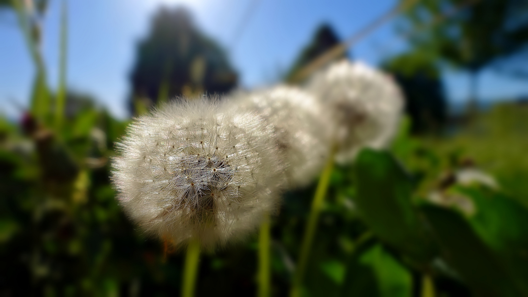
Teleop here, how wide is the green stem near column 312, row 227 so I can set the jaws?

0.4 centimeters.

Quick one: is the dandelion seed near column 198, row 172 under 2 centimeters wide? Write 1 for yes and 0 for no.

0

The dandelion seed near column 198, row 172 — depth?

8.4 centimeters.

